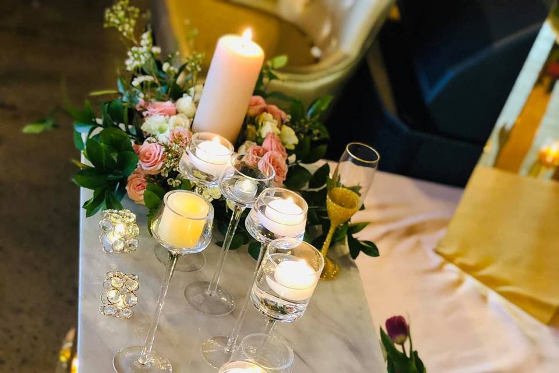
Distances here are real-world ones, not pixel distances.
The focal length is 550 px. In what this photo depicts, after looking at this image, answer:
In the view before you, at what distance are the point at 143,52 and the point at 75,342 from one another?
2.53 ft

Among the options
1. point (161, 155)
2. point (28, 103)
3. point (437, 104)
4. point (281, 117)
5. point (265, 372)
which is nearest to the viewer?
point (265, 372)

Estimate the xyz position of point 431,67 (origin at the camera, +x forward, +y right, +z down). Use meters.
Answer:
(1.93, 0.54, -0.42)

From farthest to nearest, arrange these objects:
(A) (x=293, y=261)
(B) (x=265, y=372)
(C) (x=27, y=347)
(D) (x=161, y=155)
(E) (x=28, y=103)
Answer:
(E) (x=28, y=103) > (C) (x=27, y=347) > (D) (x=161, y=155) > (A) (x=293, y=261) > (B) (x=265, y=372)

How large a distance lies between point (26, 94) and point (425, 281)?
1.86 m

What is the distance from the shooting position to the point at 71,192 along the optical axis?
1.94 meters

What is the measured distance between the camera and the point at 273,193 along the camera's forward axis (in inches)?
32.3

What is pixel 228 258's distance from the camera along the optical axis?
1.00 metres

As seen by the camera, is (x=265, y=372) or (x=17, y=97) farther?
(x=17, y=97)

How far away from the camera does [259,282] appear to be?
0.70 meters

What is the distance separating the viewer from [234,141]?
111 cm

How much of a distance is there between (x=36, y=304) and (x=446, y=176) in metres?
1.39

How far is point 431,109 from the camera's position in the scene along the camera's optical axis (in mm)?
1873

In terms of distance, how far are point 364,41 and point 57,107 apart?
1.32 m

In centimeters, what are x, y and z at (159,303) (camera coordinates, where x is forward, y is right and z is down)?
(72, -16, 15)

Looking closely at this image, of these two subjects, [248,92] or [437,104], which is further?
[437,104]

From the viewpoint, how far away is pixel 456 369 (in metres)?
1.17

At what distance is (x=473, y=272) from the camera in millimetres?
1440

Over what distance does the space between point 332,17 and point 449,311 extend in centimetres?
140

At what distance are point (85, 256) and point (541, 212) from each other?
1.13 m

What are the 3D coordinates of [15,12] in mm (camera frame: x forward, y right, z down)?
(3021, -1456, -958)

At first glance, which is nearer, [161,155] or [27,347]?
[161,155]

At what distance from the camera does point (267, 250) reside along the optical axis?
0.71m
